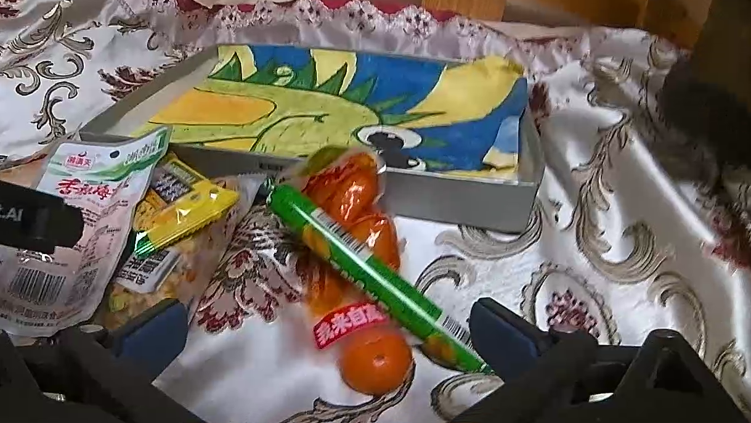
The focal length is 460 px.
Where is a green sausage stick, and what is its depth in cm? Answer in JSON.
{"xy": [445, 336], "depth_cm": 20.4}
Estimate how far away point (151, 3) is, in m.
0.543
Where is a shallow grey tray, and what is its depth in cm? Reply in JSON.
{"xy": [499, 205], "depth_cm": 26.3}
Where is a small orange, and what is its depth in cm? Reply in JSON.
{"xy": [376, 355], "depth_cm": 19.8}
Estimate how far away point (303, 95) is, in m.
0.466
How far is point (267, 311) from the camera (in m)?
0.223
